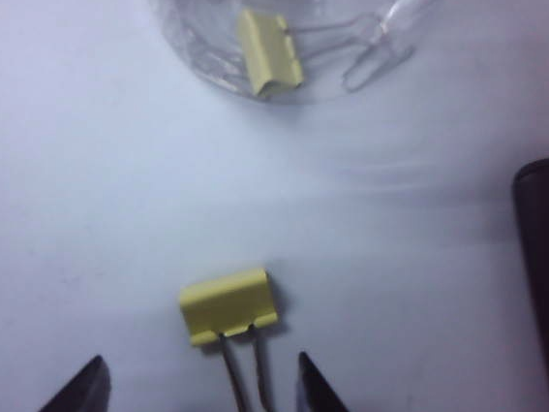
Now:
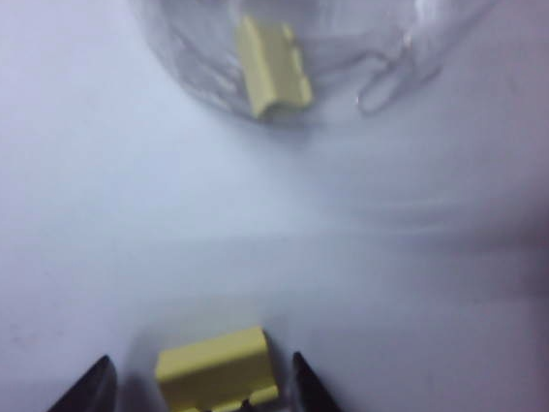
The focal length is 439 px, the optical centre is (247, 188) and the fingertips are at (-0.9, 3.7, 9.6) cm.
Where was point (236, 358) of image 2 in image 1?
[242, 288]
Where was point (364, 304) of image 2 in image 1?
[350, 249]
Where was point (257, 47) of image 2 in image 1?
[255, 35]
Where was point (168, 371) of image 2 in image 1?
[189, 298]
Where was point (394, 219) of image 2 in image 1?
[377, 179]
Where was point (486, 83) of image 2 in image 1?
[455, 63]
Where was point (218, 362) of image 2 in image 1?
[228, 290]
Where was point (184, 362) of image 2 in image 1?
[201, 291]
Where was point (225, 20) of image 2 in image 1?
[228, 14]
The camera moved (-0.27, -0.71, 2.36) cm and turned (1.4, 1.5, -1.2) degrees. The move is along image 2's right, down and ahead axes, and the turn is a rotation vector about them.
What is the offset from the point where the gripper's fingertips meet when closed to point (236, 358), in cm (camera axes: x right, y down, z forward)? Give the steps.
Match in image 1: (242, 288)
Lens distortion: small
Without the rotation = (242, 288) rotated by (-1.4, -1.5, 1.2) degrees = (228, 299)
Disparity in y = 299 - 358 = -59 px
Pixels from centre = 299 - 188 = 111 px
Depth = (focal length · move down - pixels from centre · move ahead) / disparity = (439 · (-0.71) - 111 · 2.36) / (-59) = (-311.69 - 261.96) / (-59) = -573.65 / (-59) = 9.7 cm
Right of the camera = (x - centre x) · depth / focal length = (236 - 247) · 9.7 / 439 = -0.2 cm
Down from the camera = (y - centre y) · depth / focal length = (358 - 188) · 9.7 / 439 = 3.8 cm
Offset = (right, down, depth) - fingertips = (-0.2, 3.8, 9.7) - (-0.9, 3.7, 9.6) = (0.7, 0.1, 0.1) cm
Is that point where the fingertips would close? yes
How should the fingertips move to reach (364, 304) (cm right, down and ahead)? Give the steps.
Match in image 1: (350, 249)
Lens distortion: small
Without the rotation = (350, 249) rotated by (-1.4, -1.5, 1.2) degrees = (337, 262)
Disparity in y = 262 - 304 = -42 px
Pixels from centre = 262 - 188 = 74 px
Depth = (focal length · move down - pixels from centre · move ahead) / disparity = (439 · (-0.71) - 74 · 2.36) / (-42) = (-311.69 - 174.64) / (-42) = -486.33 / (-42) = 11.6 cm
Right of the camera = (x - centre x) · depth / focal length = (364 - 247) · 11.6 / 439 = 3.1 cm
Down from the camera = (y - centre y) · depth / focal length = (304 - 188) · 11.6 / 439 = 3.1 cm
Offset = (right, down, depth) - fingertips = (3.1, 3.1, 11.6) - (-0.9, 3.7, 9.6) = (4.0, -0.6, 2.0) cm
Is that point where the fingertips would close? no
